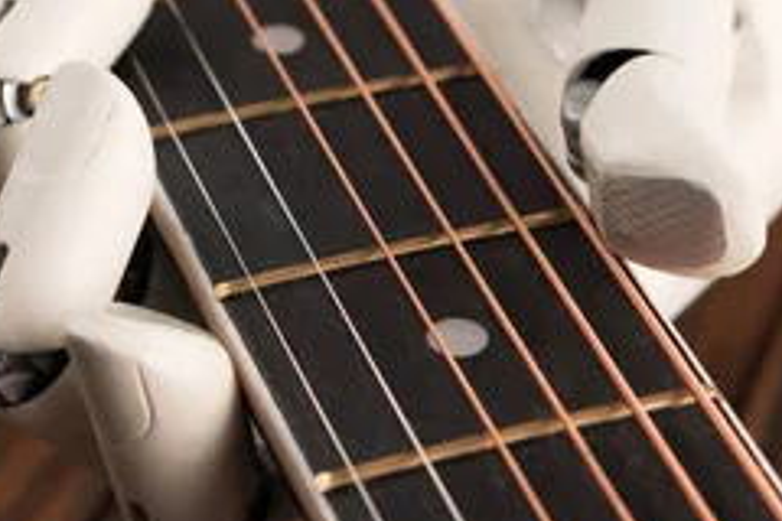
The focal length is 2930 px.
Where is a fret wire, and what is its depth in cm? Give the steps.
Location: (503, 434)
Edges: (314, 480), (692, 395)
Size in pixels = √((692 - 314)² + (480 - 395)²) = 387 px
Real size ≈ 4.5 cm
Depth = focal length × real size / size in pixels = 2930 × 4.5 / 387 = 34.1 cm
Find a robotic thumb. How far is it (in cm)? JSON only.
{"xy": [663, 115], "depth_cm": 35.0}
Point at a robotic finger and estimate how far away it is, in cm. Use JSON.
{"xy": [193, 464], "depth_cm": 34.2}
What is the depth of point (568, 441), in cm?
34.2
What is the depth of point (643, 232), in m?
0.354
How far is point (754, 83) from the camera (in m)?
0.394
